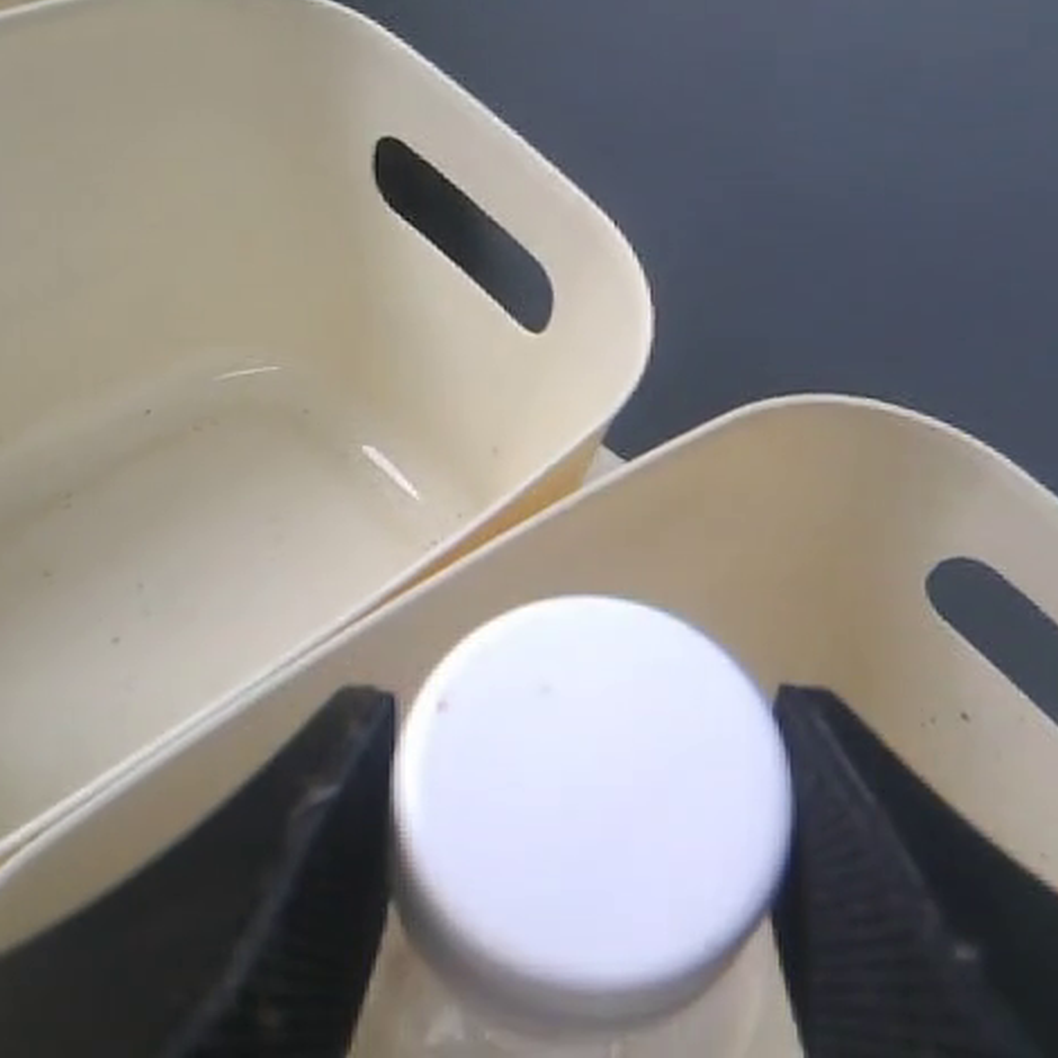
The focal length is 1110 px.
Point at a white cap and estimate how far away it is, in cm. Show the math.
Position in the image: (593, 786)
Edge pixels: (395, 812), (791, 812)
Apparent size = 791 - 395 = 396 px
Real size ≈ 3.8 cm
Depth = focal length × real size / apparent size = 1110 × 3.8 / 396 = 10.7 cm
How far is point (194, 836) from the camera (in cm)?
8.5
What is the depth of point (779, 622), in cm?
31.1
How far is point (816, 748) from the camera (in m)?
0.103
